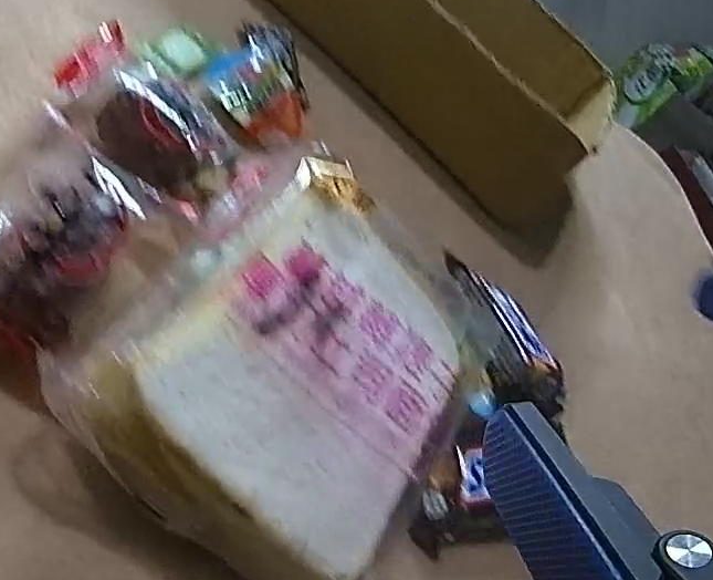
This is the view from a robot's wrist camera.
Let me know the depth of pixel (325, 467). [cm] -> Approximately 16.4 cm.
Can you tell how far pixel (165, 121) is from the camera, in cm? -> Roughly 20.3 cm.
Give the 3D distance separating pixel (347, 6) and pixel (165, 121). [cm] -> 15.3 cm or so.
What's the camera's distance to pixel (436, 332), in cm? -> Pixel (436, 332) sits about 20.1 cm away.
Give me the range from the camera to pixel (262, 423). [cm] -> Maybe 15.7 cm.
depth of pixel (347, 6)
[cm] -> Around 31.6 cm.
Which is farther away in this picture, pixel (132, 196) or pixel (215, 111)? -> The farther one is pixel (215, 111).
